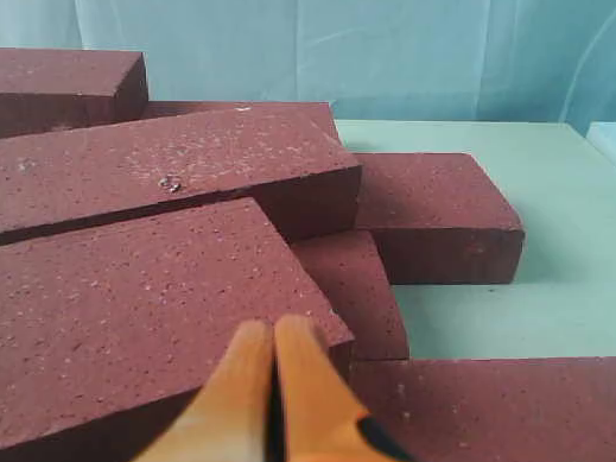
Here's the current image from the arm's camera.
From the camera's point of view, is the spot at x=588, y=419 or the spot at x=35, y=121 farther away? The spot at x=35, y=121
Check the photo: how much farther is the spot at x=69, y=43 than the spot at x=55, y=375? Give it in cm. 45.0 centimeters
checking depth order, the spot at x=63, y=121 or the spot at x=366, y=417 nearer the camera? The spot at x=366, y=417
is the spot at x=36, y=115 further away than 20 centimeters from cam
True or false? True
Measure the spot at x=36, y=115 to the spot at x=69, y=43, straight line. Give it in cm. 23.2 centimeters
